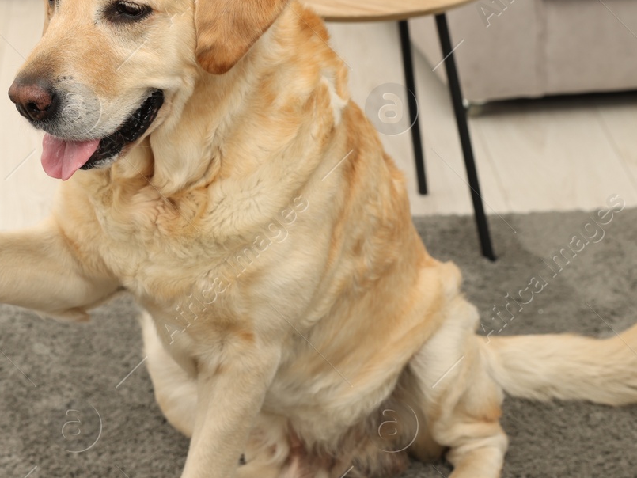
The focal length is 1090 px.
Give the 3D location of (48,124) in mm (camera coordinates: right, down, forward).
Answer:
(-377, -160, 1510)

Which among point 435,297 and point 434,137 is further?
point 434,137

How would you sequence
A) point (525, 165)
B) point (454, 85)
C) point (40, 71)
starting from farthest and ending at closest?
point (525, 165) → point (454, 85) → point (40, 71)

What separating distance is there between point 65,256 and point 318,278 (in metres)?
0.41

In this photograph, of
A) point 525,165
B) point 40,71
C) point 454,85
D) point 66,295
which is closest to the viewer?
point 40,71

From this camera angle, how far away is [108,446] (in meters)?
2.16

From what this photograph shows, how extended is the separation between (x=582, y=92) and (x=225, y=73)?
219 centimetres

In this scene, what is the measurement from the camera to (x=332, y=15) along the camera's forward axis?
92.5 inches

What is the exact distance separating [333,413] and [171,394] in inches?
12.3

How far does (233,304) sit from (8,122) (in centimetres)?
191

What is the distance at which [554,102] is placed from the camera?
363 cm

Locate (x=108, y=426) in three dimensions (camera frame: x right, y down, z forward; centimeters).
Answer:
(-43, 38, 221)

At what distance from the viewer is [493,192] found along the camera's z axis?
10.3 ft

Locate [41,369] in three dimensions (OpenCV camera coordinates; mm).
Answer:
(-603, 283, 2338)

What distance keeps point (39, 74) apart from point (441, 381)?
37.4 inches

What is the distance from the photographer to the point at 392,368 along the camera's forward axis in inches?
78.4

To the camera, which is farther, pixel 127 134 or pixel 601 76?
pixel 601 76

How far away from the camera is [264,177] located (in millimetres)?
1680

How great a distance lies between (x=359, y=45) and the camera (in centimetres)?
394

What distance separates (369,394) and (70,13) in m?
0.86

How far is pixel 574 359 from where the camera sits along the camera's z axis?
2.24 meters

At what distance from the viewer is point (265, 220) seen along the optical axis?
1.68m

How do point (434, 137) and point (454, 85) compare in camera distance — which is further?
point (434, 137)
